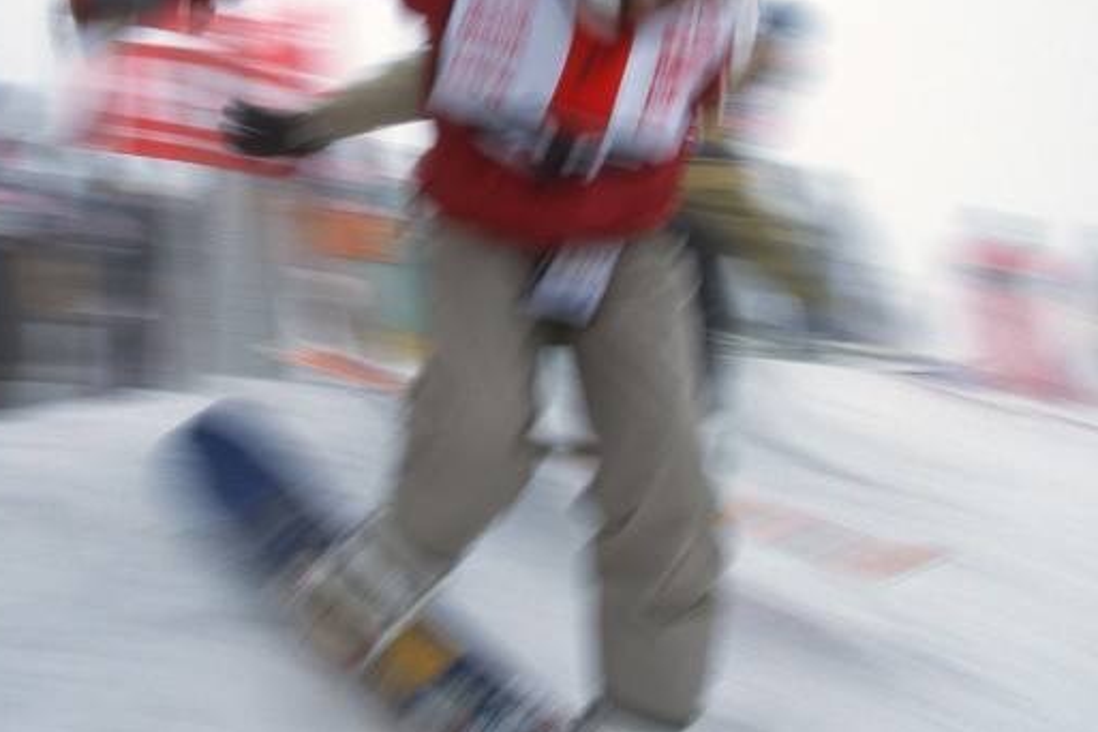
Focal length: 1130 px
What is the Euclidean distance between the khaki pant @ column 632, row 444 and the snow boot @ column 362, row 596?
About 0.43 m.
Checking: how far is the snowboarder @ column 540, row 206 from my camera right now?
Depth: 1.51 m.
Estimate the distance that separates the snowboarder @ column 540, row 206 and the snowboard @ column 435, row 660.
Somewhere around 0.68 m.
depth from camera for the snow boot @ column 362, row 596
1.57 m.
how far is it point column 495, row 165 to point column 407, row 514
Looks like 0.49 m.
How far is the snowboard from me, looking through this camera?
Approximately 1.63 m.
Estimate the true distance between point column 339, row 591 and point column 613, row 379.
Estimated: 0.49 m.
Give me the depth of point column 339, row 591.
1.59 m, roughly.
